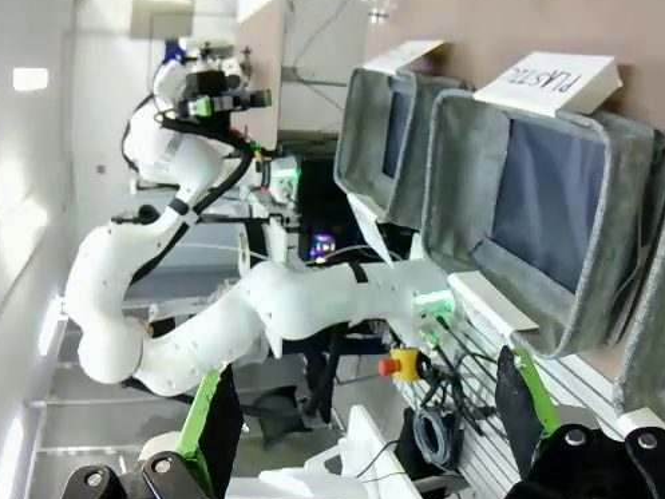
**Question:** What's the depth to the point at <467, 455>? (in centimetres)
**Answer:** 74

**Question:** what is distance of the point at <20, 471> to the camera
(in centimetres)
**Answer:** 230

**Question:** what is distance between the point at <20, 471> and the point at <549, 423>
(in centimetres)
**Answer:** 321

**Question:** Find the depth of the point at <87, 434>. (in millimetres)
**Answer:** 2717

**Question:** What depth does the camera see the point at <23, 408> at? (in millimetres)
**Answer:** 2719

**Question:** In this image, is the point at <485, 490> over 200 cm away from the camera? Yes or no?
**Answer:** no

